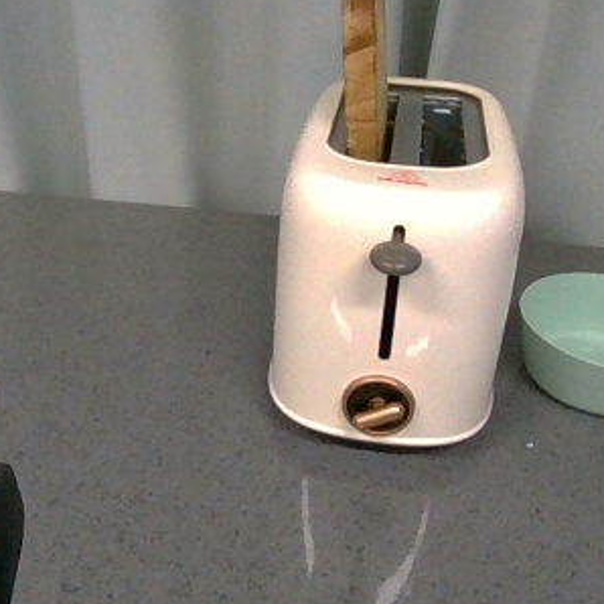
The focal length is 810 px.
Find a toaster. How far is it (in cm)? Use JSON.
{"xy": [398, 246], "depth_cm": 37.4}
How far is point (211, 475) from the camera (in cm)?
45.2
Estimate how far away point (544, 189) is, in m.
0.707
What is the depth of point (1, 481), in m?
0.096
